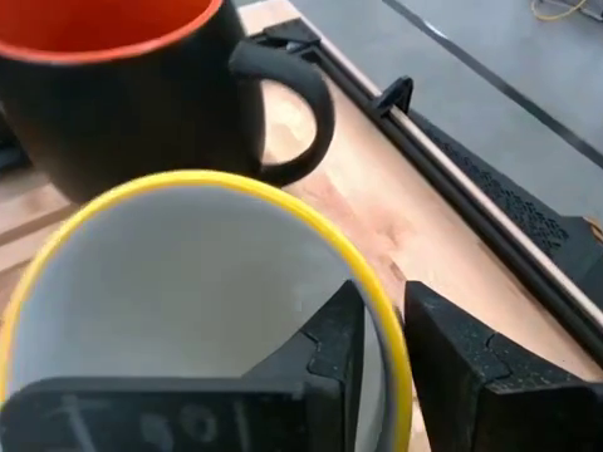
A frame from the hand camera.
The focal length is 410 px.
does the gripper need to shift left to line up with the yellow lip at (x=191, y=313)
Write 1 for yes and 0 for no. 1
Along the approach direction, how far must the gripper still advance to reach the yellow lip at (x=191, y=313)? 7 mm
